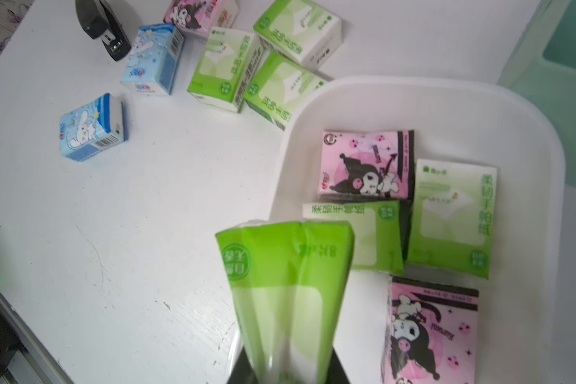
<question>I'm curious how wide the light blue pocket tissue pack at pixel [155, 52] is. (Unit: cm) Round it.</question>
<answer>5 centimetres.</answer>
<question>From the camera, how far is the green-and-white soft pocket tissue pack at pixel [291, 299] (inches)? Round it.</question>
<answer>3 inches.</answer>
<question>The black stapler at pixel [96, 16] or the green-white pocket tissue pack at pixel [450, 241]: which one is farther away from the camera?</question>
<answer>The black stapler.</answer>
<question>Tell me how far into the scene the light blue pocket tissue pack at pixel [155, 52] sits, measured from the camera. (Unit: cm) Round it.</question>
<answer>29 centimetres.</answer>
